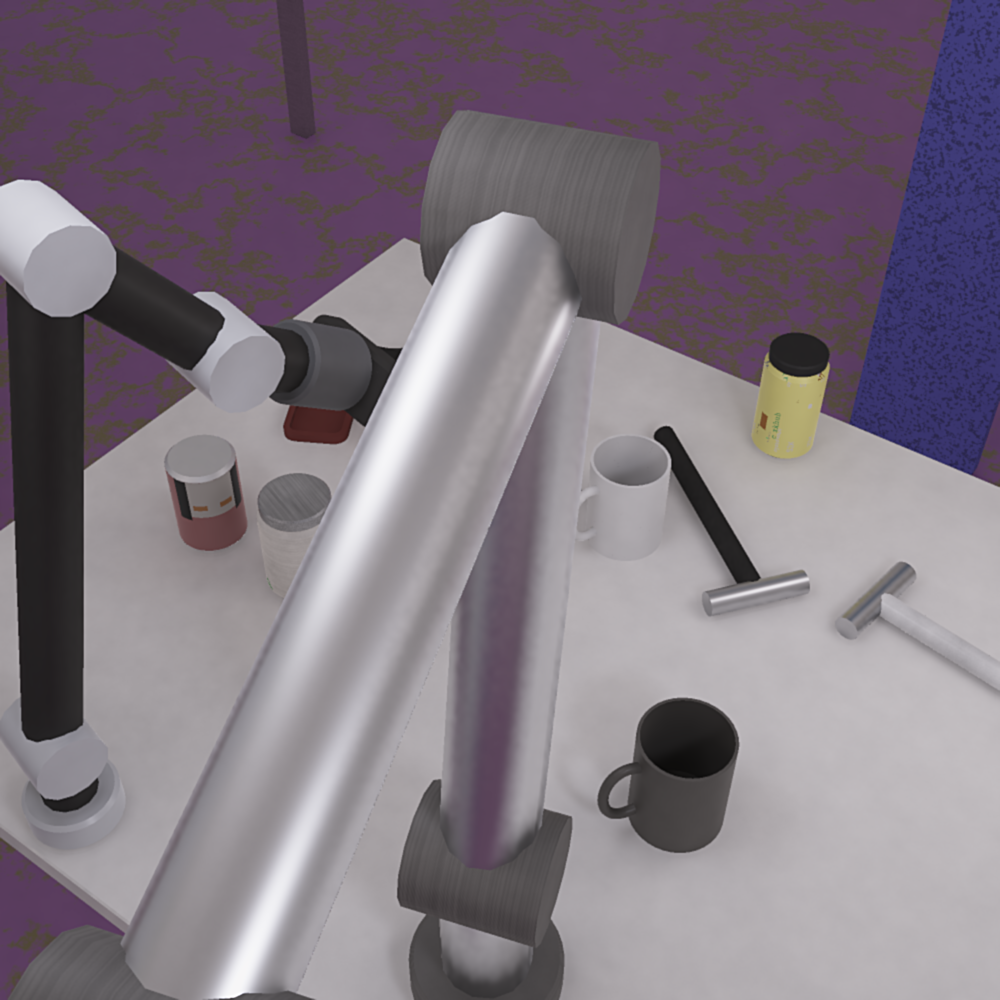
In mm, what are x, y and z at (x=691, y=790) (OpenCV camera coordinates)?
(161, 244, 1153)

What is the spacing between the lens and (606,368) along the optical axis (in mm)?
1715

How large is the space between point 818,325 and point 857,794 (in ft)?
7.206

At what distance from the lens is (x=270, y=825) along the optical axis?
0.551m

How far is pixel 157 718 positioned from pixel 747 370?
2126 millimetres

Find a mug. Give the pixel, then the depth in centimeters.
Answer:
(684, 753), 125.8 centimeters

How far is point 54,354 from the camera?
930mm

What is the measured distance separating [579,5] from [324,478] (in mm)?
3438

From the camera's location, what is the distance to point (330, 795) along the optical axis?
56.4 centimetres

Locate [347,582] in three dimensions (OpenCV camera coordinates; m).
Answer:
(-0.067, 0.036, 0.599)

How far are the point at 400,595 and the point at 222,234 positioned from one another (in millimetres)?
3133

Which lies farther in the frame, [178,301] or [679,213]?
[679,213]

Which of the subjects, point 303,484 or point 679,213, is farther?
point 679,213

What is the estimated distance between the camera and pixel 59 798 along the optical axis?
1166 millimetres

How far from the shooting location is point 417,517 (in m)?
0.615

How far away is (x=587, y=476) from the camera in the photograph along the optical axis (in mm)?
1572

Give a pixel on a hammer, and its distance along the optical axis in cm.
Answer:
[914,624], 138.6 cm

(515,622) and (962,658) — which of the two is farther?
(962,658)

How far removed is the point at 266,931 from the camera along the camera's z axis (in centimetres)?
53.8
